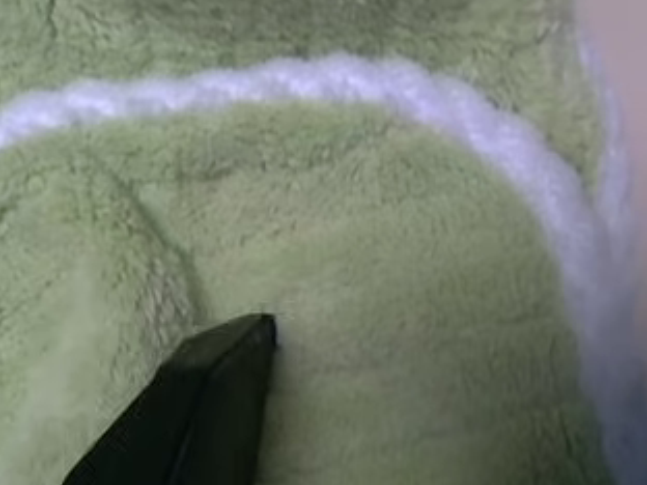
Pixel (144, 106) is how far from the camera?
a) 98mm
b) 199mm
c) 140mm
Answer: c
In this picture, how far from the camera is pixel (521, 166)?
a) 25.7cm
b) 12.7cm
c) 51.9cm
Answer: b
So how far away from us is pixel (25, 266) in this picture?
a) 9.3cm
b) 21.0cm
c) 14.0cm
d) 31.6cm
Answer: c
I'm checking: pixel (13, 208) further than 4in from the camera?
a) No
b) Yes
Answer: b
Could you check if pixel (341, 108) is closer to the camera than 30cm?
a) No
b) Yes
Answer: b
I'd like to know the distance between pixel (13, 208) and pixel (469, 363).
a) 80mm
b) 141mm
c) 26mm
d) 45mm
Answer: a
